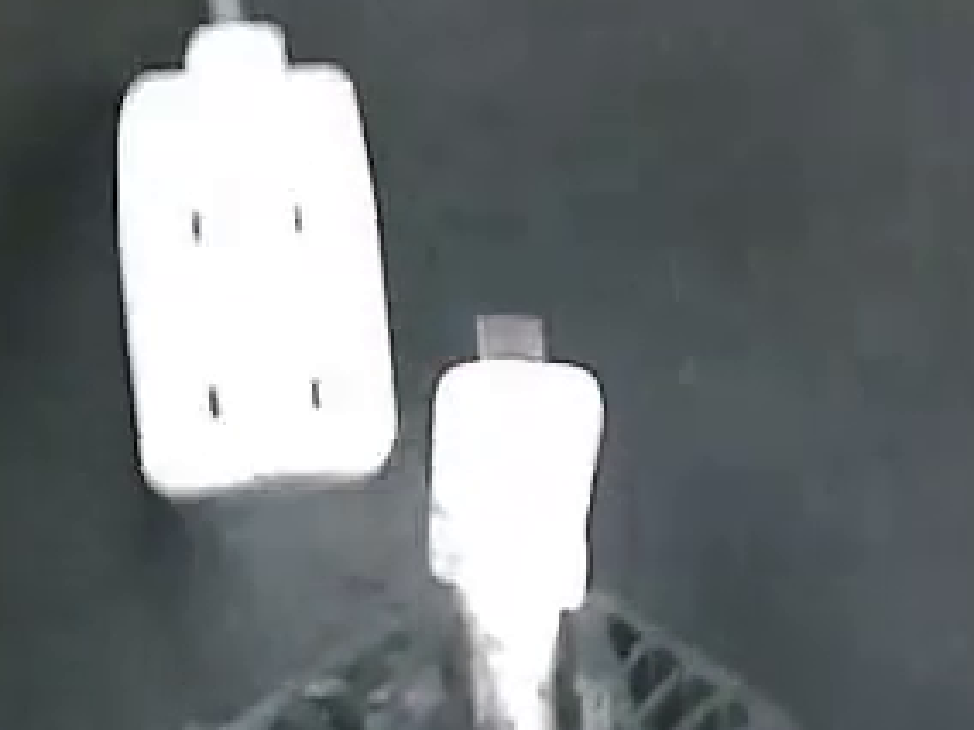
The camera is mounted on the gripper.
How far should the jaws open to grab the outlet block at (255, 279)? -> 3.0 cm
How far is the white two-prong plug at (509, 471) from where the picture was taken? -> 13.2 cm
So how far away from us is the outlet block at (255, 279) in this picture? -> 18.6 cm
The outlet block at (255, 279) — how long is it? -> 6.0 cm
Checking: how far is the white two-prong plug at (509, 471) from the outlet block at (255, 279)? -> 6.8 cm
